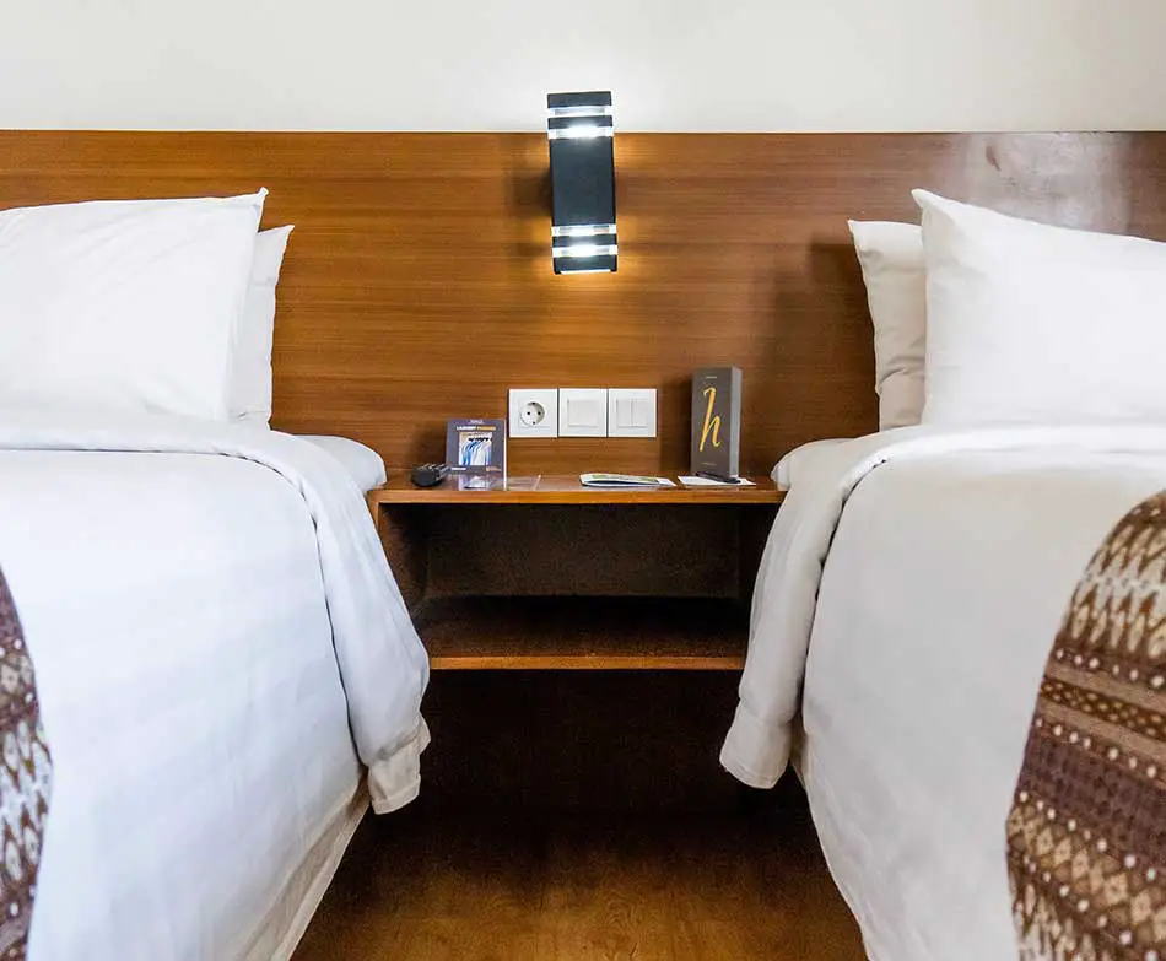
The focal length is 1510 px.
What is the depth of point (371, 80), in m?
2.498
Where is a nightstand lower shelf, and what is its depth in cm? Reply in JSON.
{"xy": [583, 633], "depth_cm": 223.2}
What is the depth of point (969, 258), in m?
2.149
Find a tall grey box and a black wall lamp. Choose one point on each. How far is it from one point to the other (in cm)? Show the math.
Tall grey box: pixel (717, 420), depth: about 232.5 cm
Black wall lamp: pixel (582, 182), depth: about 236.7 cm
Gap across the image: about 43.0 cm
Depth gap = 236.7 - 232.5 = 4.2 cm
Straight-line distance = sqrt(gap across the image^2 + depth gap^2) = sqrt(43.0^2 + 4.2^2) = 43.2 cm
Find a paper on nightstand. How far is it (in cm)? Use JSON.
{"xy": [714, 482], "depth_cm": 224.7}
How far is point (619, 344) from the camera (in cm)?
244.7
